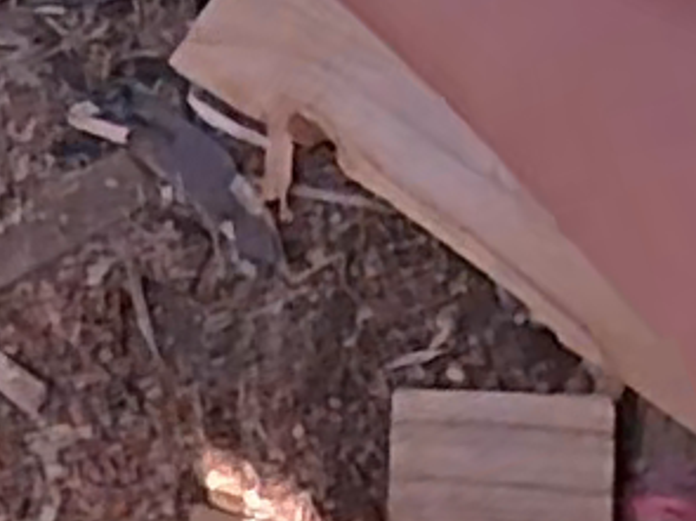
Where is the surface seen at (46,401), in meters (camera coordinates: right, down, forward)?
(-0.121, 0.057, 0.548)

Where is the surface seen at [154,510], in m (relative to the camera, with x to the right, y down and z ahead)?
(-0.078, 0.101, 0.561)

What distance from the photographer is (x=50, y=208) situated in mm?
560

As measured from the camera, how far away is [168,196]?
1.855 feet

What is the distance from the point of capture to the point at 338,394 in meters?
0.572

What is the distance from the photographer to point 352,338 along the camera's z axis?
0.576 meters

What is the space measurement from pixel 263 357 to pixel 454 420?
0.081 metres

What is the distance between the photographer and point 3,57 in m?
0.579

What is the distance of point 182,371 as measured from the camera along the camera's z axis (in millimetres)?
575

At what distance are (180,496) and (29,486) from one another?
0.061m

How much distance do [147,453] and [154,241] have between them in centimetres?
8.6

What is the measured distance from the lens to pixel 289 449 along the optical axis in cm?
56.3

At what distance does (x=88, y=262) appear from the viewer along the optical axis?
55.9 cm

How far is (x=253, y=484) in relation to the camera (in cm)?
56.1

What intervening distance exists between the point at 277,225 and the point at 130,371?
0.084 m

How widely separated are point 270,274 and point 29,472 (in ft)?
0.413

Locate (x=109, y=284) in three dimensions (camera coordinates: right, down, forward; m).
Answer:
(-0.096, 0.010, 0.556)
